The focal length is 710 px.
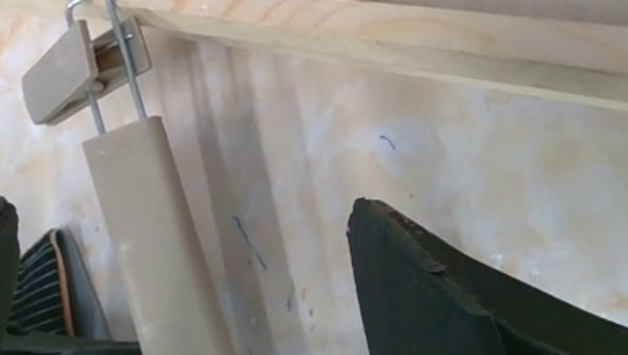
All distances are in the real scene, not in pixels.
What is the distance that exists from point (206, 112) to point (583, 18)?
139mm

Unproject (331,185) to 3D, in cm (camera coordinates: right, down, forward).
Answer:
(0.5, 0.2, 24.7)

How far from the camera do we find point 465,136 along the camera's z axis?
22.3cm

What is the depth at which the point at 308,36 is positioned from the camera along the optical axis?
0.654ft

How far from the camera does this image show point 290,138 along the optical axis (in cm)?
25.7

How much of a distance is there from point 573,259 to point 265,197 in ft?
0.344

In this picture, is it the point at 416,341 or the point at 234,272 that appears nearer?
the point at 416,341

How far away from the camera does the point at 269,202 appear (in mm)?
261

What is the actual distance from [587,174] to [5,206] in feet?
0.499

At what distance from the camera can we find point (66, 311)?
1.022 ft

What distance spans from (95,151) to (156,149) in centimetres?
2.2

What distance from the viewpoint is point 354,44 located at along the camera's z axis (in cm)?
19.3

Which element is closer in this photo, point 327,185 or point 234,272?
point 327,185

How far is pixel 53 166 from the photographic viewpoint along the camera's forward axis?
329 mm

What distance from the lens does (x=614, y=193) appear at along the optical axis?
0.201 meters

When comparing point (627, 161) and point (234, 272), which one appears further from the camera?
point (234, 272)

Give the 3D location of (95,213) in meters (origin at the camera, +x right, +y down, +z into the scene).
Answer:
(-0.099, 0.016, 0.311)

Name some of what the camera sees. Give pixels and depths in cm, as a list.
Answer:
- metal clip (79, 67): 22.4 cm
